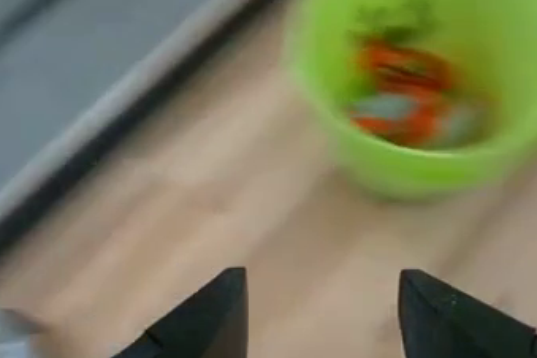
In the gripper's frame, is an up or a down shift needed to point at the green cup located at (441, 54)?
Up.
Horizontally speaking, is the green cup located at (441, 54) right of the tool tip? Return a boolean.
True
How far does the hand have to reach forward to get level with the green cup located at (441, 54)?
~28.4 cm.
